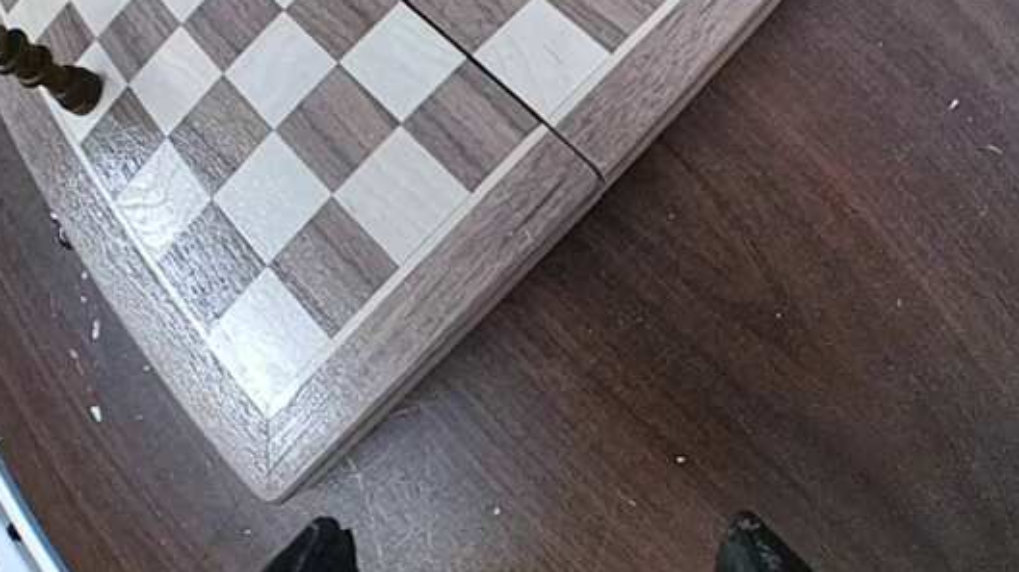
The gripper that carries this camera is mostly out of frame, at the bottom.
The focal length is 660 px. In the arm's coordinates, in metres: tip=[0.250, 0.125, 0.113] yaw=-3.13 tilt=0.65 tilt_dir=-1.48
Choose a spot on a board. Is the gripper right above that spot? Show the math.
Board: pixel (386, 56)
Where the gripper would land: (552, 453)
Offset right in the picture ≈ -0.048 m
Offset up in the picture ≈ 0.122 m
Picture right, in the arm's axes = (cos(yaw), sin(yaw)) = (cos(-3.13), sin(-3.13)) = (-1.000, -0.012)
Picture up, in the arm's axes = (-sin(yaw), cos(yaw)) = (0.012, -1.000)
Move = offset right · picture right + offset up · picture up = -0.048 · (-1.000, -0.012) + 0.122 · (0.012, -1.000) = (0.049, -0.121) m
New position = tip + move = (0.250, 0.125) + (0.049, -0.121) = (0.299, 0.004) m
Length of the move = √(0.049² + (-0.121)²) = 0.131 m
Lined up (within 0.02 m)? 0.131 ≥ 0.02, so no
